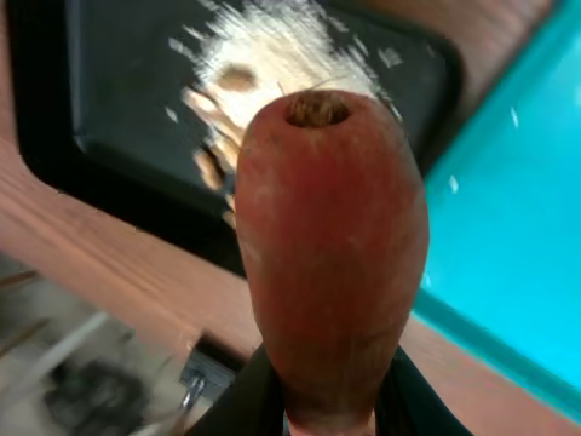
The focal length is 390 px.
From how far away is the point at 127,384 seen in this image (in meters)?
1.657

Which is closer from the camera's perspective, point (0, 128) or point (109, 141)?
point (109, 141)

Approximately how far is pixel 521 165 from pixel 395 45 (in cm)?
9.9

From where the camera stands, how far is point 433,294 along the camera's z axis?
0.893ft

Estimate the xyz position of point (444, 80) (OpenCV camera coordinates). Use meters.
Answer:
(0.085, -0.075, 0.208)

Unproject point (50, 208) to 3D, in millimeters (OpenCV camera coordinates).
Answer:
(-222, -8, 387)

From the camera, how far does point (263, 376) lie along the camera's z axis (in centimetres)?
7.3

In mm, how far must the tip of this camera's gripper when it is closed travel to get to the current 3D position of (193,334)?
328

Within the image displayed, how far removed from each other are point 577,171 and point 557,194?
0.017 metres

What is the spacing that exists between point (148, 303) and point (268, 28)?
11.28 inches

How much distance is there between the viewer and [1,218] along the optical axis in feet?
1.387

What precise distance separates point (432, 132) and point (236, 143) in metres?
0.126

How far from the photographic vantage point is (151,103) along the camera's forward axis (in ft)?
0.935

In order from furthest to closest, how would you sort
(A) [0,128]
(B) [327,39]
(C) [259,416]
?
(A) [0,128]
(B) [327,39]
(C) [259,416]

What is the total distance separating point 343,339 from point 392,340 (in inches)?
0.41

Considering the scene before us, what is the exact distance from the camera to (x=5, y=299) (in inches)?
72.26

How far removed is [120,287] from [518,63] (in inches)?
15.10

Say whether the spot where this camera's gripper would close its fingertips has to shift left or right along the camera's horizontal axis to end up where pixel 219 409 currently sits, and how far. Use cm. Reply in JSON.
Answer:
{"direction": "left", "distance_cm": 2.0}

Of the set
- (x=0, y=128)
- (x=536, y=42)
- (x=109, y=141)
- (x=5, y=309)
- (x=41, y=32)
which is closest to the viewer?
(x=536, y=42)

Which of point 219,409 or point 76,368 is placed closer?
point 219,409

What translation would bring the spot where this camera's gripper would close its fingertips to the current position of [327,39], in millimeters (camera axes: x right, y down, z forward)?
(12, -135, 125)

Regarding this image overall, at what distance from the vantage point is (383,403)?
7.5 cm

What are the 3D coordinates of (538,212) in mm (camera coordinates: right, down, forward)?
(149, -3, 221)

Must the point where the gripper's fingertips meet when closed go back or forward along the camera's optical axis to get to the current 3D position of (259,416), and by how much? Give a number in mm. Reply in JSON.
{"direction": "back", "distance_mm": 34}

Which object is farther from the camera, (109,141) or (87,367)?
(87,367)

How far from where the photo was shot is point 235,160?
273mm

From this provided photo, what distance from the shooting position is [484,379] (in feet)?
0.956
